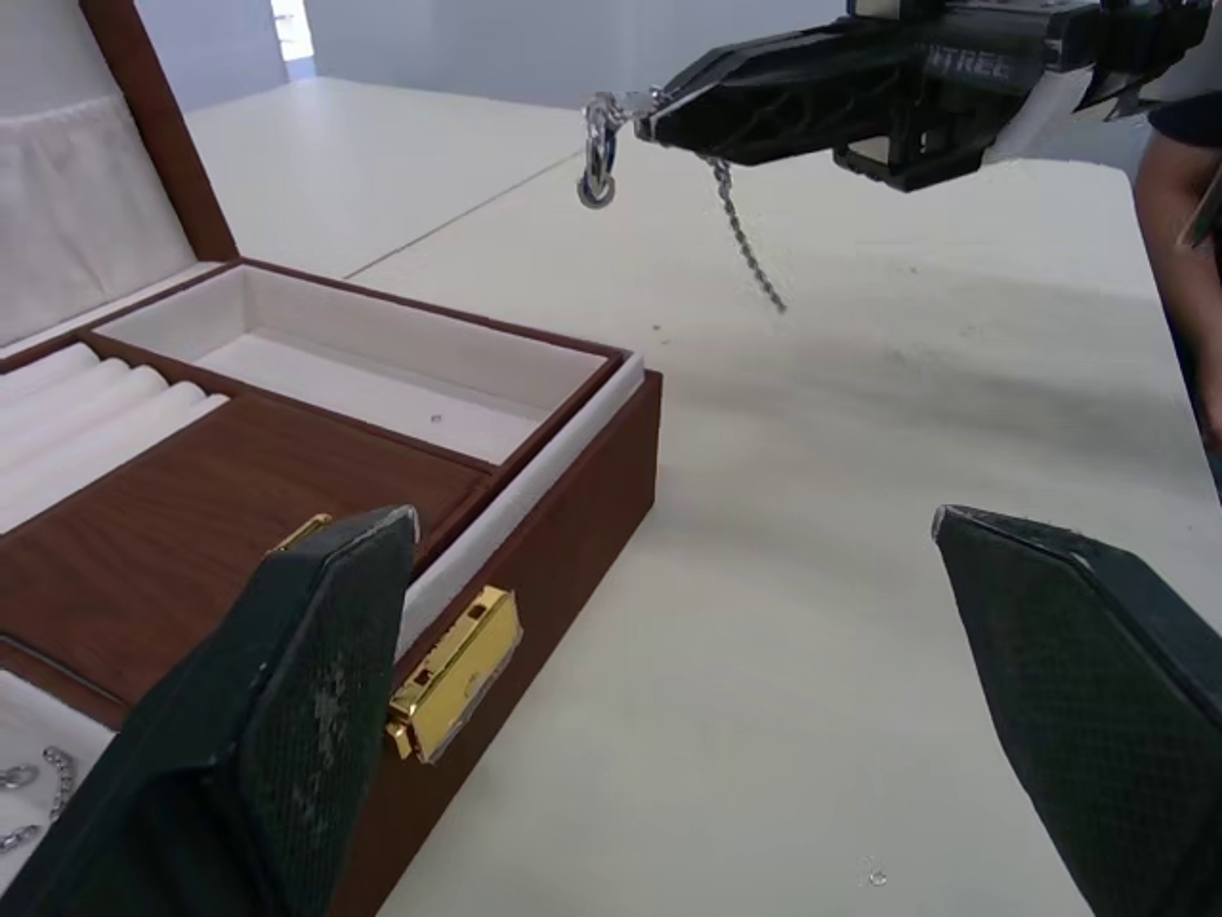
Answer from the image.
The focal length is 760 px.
the gold clasp located at [453, 660] actual length (inches) = 1.4
depth of the gold clasp located at [453, 660] (inches) = 5.6
